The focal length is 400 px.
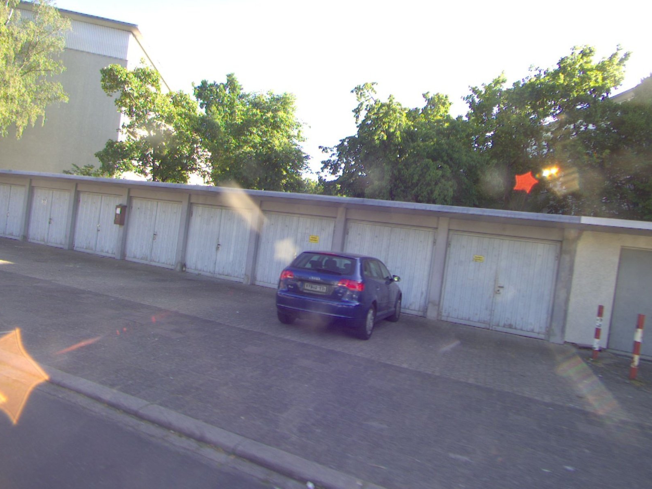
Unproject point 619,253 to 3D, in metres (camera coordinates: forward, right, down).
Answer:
(8.74, 6.46, 0.18)

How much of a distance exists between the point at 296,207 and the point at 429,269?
4.28 metres

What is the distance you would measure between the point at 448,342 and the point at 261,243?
669cm

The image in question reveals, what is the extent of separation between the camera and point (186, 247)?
13.7m

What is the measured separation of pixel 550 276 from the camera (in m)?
9.35

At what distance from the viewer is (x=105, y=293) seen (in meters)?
8.19

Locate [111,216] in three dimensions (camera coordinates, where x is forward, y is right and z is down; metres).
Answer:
(15.23, -8.03, -1.00)

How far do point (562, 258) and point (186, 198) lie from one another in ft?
36.8

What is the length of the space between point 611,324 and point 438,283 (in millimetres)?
3806

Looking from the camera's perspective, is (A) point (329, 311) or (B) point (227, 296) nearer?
(A) point (329, 311)

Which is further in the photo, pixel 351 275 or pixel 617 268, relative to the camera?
pixel 617 268

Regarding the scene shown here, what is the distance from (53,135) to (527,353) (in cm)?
3669

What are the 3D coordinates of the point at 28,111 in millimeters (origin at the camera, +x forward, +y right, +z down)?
(26465, -19189, -8255)

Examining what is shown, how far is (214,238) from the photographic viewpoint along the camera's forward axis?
1325 cm

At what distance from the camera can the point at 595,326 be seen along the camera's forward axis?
29.0ft

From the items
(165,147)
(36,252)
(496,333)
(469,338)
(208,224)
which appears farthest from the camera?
(165,147)

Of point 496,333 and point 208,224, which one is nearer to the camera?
point 496,333

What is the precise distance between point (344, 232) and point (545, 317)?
544 centimetres

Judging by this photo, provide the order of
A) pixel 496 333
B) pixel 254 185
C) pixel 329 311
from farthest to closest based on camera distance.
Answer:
pixel 254 185
pixel 496 333
pixel 329 311

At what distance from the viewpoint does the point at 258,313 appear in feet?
27.1

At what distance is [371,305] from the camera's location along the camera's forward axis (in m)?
6.82

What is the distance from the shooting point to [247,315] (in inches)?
316

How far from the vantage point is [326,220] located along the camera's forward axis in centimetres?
1172
